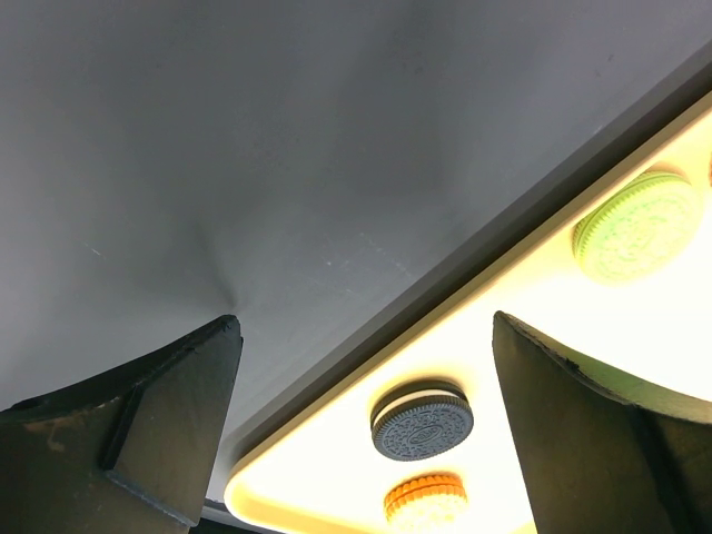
distance camera the spot at (x=246, y=82)
Use m. Digits only. 0.111
The spot at (x=127, y=91) to the spot at (x=319, y=298), how far? Use m. Digits only. 0.085
Tell me how far into the scene the spot at (x=421, y=431) sits, measured from the camera. Use m. Digits only. 0.189
Please identify which of the spot at (x=319, y=298) and the spot at (x=127, y=91) is nearest the camera. spot at (x=127, y=91)
What's the depth of the spot at (x=525, y=120) in this frame? Use m. Digits only. 0.130
Which is farther from the spot the photo was taken from, the spot at (x=628, y=408) or the spot at (x=463, y=33)? spot at (x=463, y=33)
Measure how far the spot at (x=463, y=33) and the spot at (x=246, y=82) are from each other. Use m. Digits only. 0.058
Can you estimate how far the spot at (x=628, y=408) is from the spot at (x=421, y=431)? Use m. Digits only. 0.129
